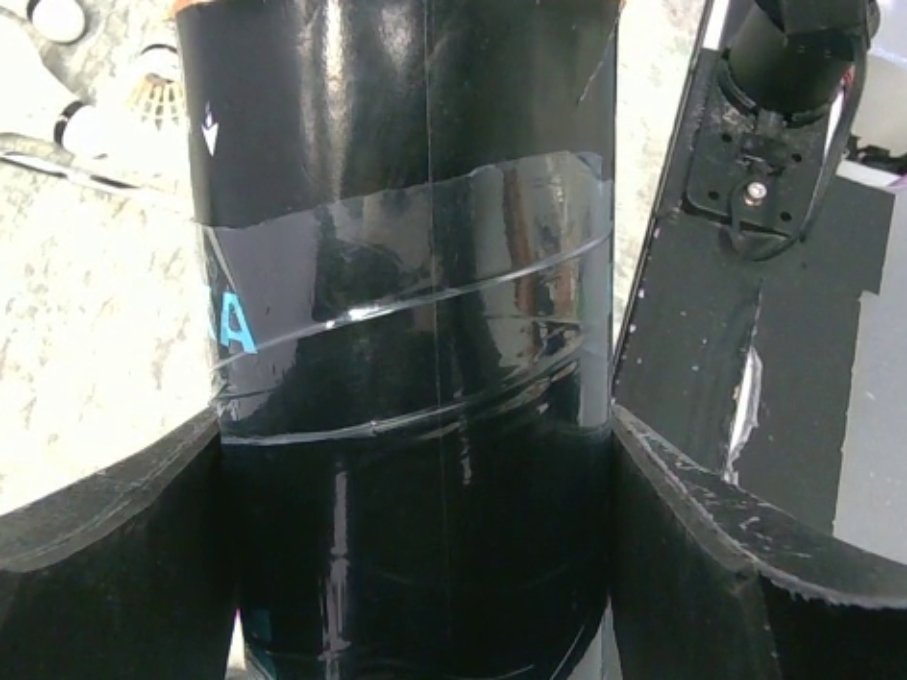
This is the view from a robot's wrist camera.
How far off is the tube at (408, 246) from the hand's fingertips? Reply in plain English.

About 6.3 centimeters.

